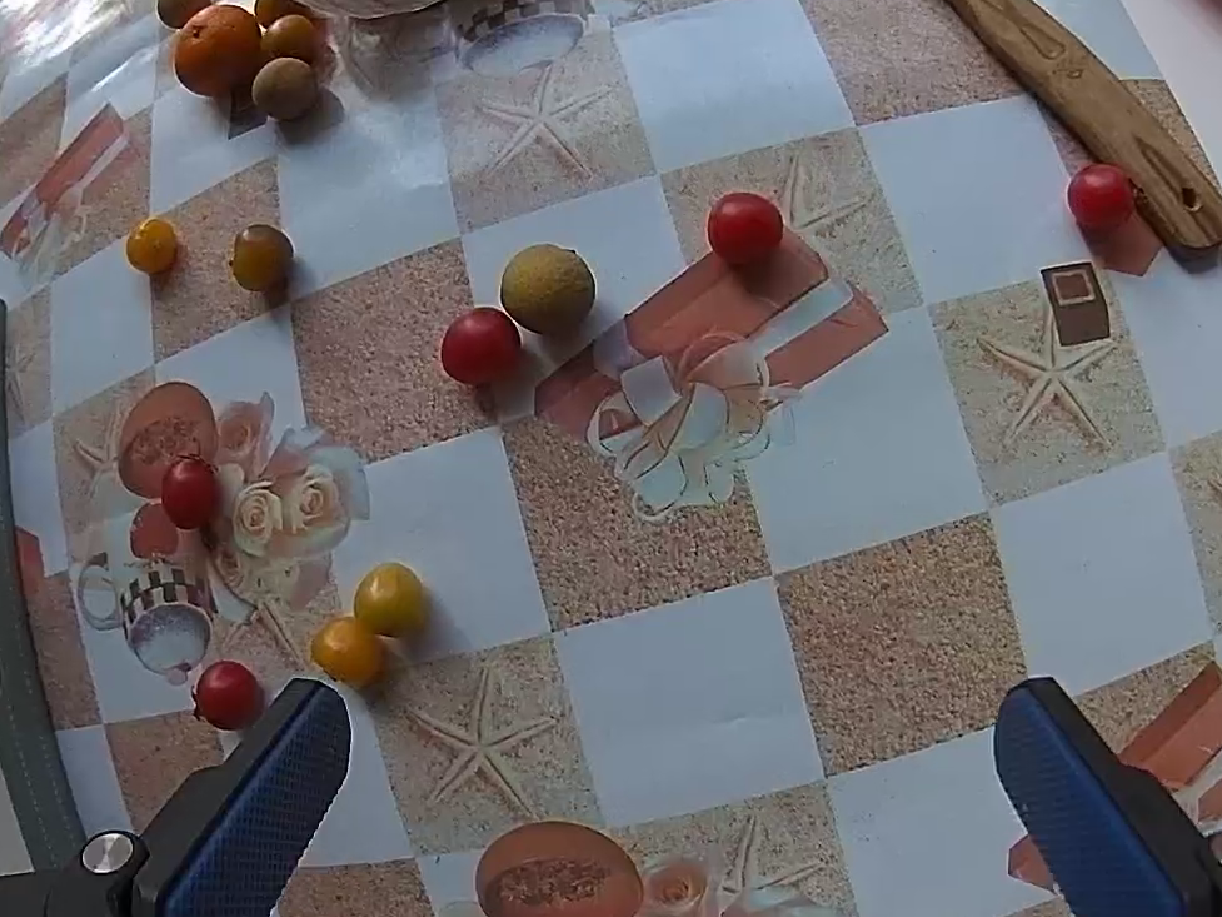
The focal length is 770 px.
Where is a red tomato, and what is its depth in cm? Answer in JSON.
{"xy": [747, 225], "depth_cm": 21.0}
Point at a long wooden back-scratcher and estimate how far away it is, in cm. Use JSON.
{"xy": [1185, 203], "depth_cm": 20.3}
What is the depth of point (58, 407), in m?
0.245
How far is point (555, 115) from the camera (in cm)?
23.5
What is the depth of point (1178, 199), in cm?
20.1
